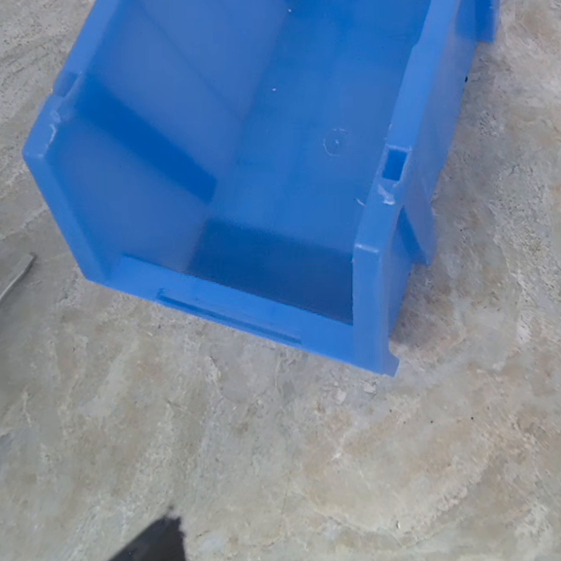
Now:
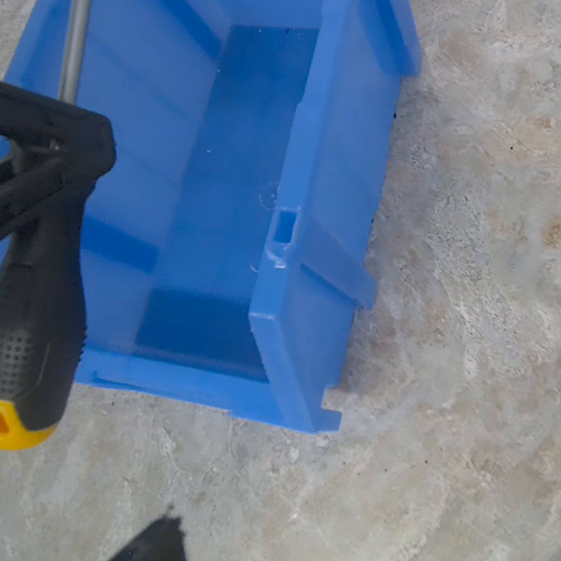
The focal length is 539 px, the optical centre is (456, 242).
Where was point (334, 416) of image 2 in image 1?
[393, 360]
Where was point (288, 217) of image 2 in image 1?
[398, 155]
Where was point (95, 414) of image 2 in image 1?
[140, 335]
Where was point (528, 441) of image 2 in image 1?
out of view
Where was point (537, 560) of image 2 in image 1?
out of view
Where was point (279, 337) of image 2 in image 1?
[379, 272]
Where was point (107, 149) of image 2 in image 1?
moved
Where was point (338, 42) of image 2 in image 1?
out of view
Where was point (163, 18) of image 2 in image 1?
out of view
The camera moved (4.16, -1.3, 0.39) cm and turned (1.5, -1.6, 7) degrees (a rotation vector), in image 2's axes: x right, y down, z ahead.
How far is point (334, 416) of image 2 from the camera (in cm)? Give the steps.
In image 1: (393, 360)
Lens distortion: small, but non-square pixels can throw off triangulation
Depth by eye ≈ 24.8 cm
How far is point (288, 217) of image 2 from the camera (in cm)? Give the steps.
In image 1: (398, 155)
Lens distortion: small, but non-square pixels can throw off triangulation
Depth by eye ≈ 19.6 cm
